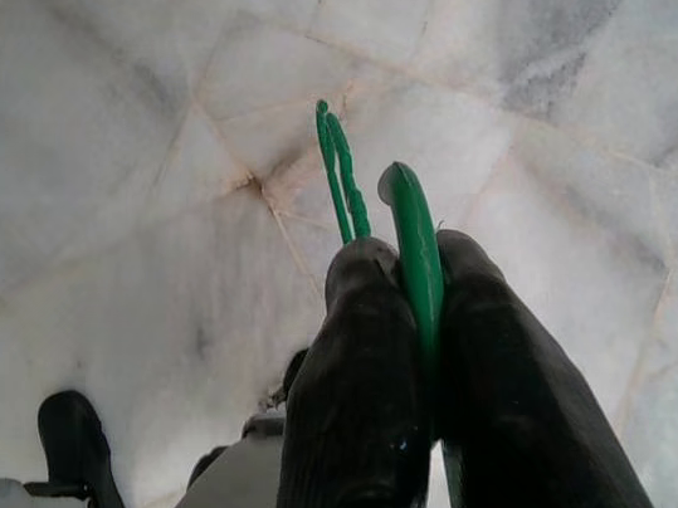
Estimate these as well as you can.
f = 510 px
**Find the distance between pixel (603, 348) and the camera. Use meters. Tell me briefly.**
The range from the camera to pixel (603, 348) is 0.667 m.

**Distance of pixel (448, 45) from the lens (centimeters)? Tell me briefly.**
Seen from the camera, pixel (448, 45) lies at a depth of 69.3 cm.

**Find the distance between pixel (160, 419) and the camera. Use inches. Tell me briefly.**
Looking through the camera, pixel (160, 419) is about 24.8 in away.

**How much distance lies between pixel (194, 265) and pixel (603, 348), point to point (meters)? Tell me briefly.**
The distance of pixel (194, 265) from pixel (603, 348) is about 0.544 m.

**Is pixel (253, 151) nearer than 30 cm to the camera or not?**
nope

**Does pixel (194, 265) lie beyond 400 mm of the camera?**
yep

